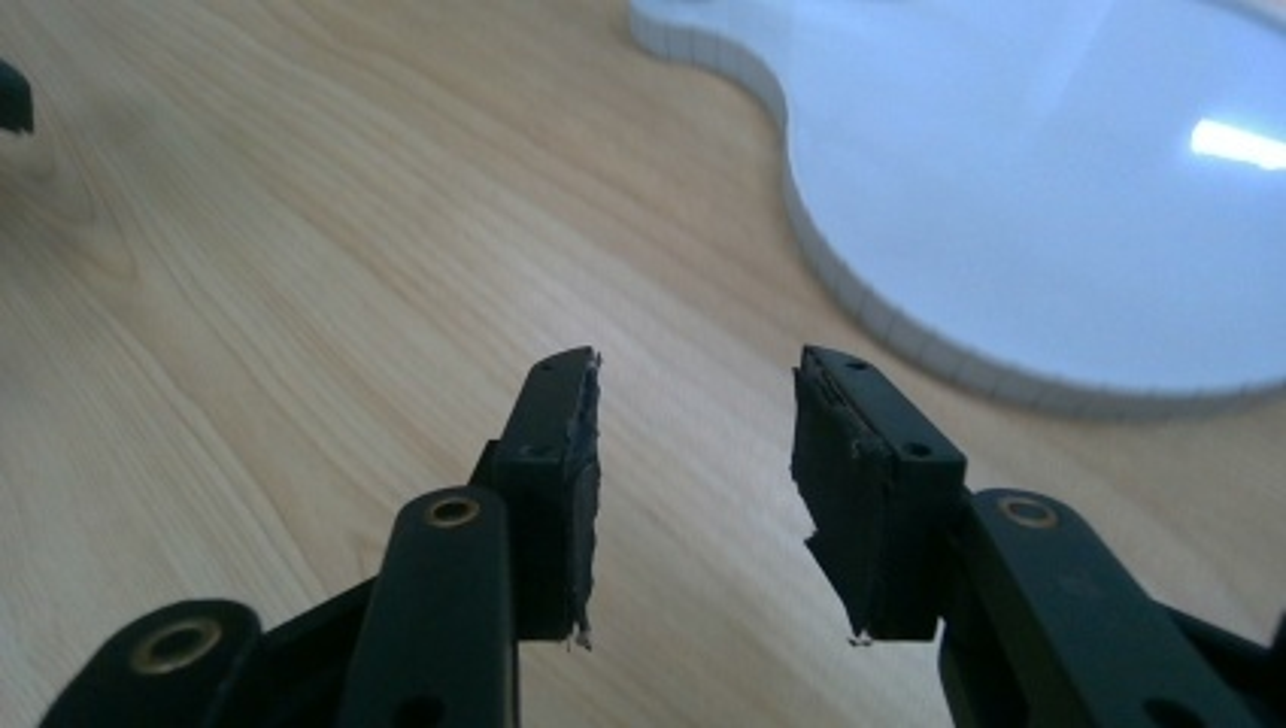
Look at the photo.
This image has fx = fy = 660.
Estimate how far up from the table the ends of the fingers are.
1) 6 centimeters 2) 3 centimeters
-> 1
